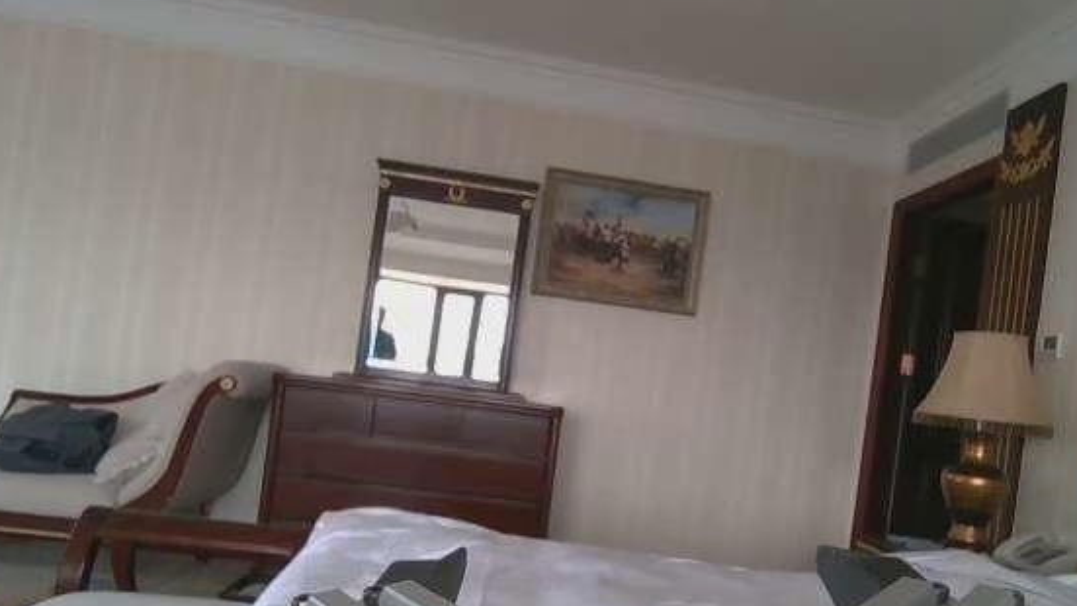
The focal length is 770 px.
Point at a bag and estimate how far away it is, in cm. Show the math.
Pixel: (49, 436)
Opposite edges: (45, 405), (45, 474)
Size in pixels = 474 - 405 = 69 px
Actual size ~ 27.2 cm
Distance from the camera = focal length * actual size / size in pixels = 770 * 27.2 / 69 = 303.5 cm
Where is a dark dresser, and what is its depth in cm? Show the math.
Pixel: (407, 460)
Opposite edges: (268, 446), (553, 461)
Size in pixels = sqrt((553 - 268)**2 + (461 - 446)**2) = 285 px
Actual size ~ 113.1 cm
Distance from the camera = focal length * actual size / size in pixels = 770 * 113.1 / 285 = 305.6 cm
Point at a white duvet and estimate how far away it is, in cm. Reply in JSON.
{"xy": [618, 581], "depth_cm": 137.9}
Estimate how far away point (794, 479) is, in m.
3.83
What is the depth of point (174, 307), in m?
3.44
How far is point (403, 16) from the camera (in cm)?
335.7
